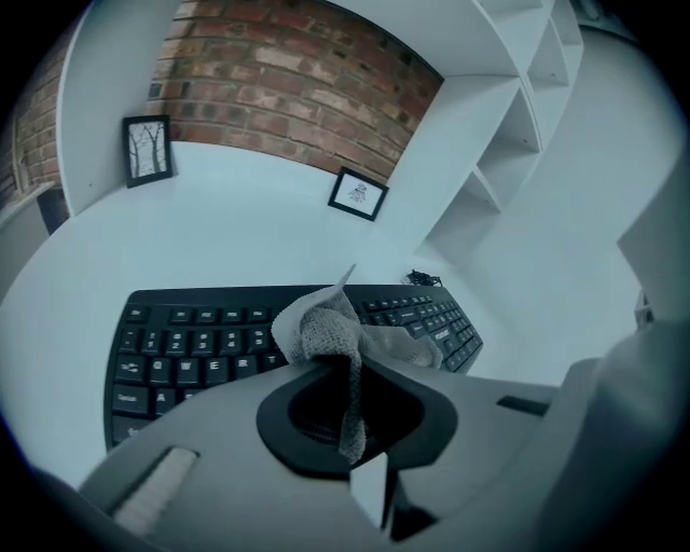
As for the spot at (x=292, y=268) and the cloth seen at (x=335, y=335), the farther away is the spot at (x=292, y=268).
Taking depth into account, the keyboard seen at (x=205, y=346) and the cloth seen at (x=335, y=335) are 9 cm apart.
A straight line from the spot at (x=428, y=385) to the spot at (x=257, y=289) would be 14 cm long.
